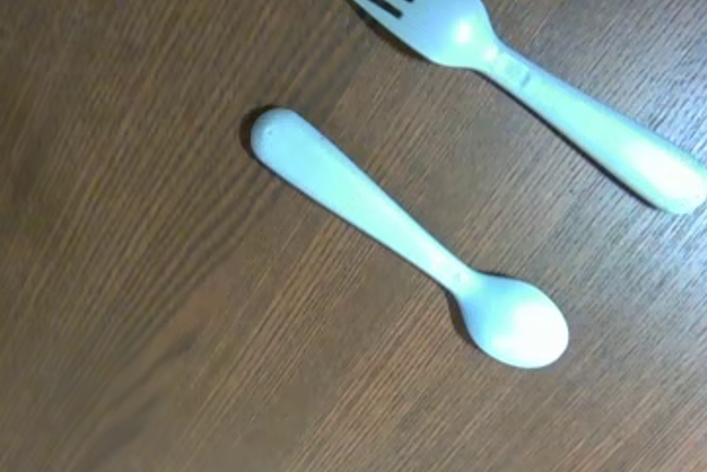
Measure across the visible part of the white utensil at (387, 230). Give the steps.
True size ≈ 15.5 cm
Endpoints: (252, 133), (558, 354)
Size in pixels = √((558 − 252)² + (354 − 133)²) = 377 px
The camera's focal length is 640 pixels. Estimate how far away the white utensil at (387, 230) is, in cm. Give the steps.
Depth = focal length × true size / size in pixels = 640 × 15.5 / 377 = 26.3 cm
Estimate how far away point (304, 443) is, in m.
0.290
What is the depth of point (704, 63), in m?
0.233
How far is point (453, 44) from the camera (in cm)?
22.1
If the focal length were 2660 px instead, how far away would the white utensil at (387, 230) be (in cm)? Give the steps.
Depth = focal length × true size / size in pixels = 2660 × 15.5 / 377 = 109.4 cm
